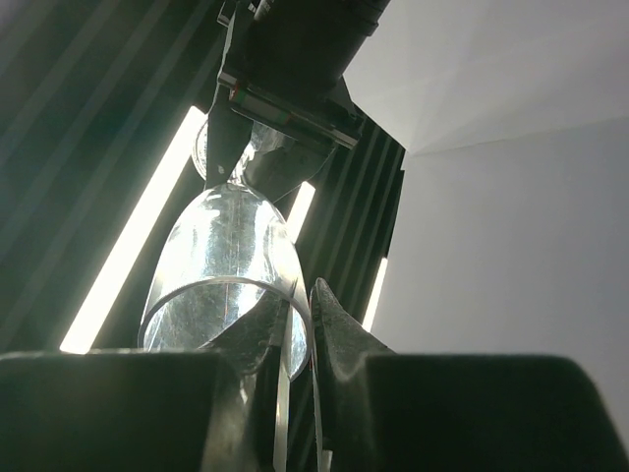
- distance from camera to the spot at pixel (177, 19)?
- Roughly 192.9 centimetres.
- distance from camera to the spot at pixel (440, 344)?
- Roughly 76.8 centimetres.
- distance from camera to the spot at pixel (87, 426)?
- Roughly 3.0 centimetres.
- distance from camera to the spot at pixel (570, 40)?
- Roughly 58.3 centimetres.
